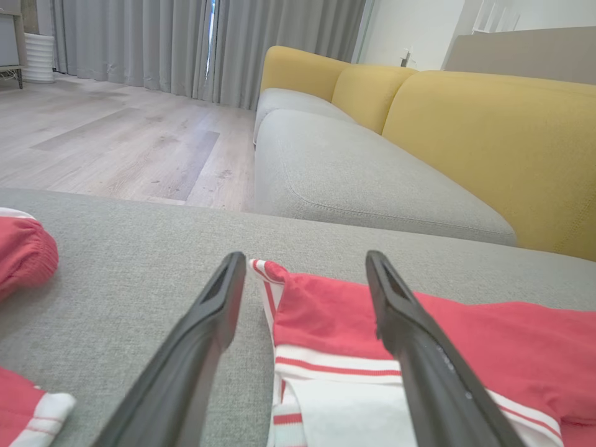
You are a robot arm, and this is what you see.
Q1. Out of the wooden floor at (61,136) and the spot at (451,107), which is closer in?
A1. The nearer one is the spot at (451,107).

